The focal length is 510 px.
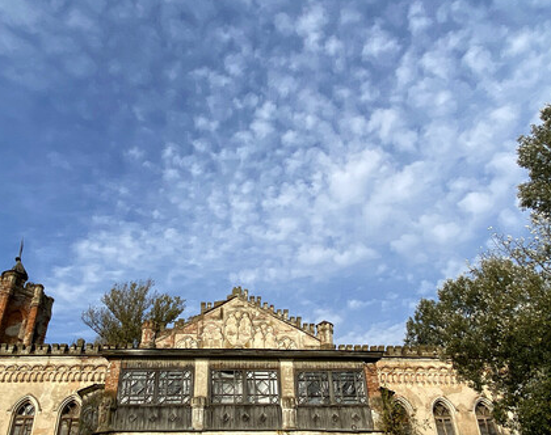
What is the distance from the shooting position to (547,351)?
1906 cm

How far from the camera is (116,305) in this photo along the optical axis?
34.8m

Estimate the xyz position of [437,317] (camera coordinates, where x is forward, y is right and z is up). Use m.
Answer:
(26.87, 8.32, -5.42)

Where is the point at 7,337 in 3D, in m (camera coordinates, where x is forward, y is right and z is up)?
(27.83, -15.61, -7.07)

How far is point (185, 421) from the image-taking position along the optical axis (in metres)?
18.6

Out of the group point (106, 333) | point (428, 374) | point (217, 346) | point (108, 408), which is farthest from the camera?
point (106, 333)

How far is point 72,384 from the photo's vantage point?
24.2 m

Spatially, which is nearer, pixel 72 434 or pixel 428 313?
pixel 72 434

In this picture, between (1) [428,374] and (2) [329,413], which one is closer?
(2) [329,413]

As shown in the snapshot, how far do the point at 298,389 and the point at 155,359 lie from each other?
5.84m

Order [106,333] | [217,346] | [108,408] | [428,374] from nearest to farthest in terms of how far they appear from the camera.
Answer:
[108,408]
[217,346]
[428,374]
[106,333]

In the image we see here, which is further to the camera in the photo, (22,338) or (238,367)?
(22,338)

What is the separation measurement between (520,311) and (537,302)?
69cm

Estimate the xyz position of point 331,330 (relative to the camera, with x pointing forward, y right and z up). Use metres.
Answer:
(22.63, 2.40, -5.22)

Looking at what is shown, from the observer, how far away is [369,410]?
773 inches

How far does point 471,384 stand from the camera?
963 inches

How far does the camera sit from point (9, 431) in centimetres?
2289

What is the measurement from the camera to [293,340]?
22.4 m

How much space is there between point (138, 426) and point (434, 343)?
56.6 feet

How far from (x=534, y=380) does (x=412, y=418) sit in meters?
6.93

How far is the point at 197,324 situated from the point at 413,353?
450 inches

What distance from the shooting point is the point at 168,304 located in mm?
34831

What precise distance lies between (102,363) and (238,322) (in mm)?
8004
